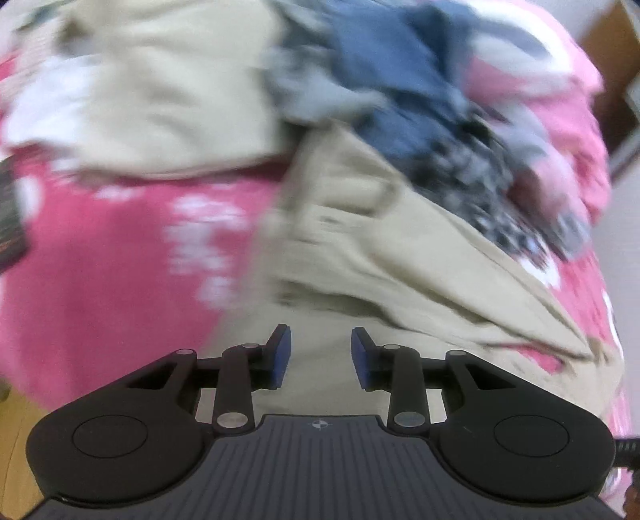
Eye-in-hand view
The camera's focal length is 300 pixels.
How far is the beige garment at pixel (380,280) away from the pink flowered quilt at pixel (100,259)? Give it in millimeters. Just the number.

264

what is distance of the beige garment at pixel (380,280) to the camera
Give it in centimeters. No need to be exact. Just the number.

30

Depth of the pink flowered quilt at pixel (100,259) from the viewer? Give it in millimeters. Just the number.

207

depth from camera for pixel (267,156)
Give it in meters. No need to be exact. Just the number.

0.28

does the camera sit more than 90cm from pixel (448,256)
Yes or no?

no

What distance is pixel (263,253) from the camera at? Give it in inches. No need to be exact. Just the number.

11

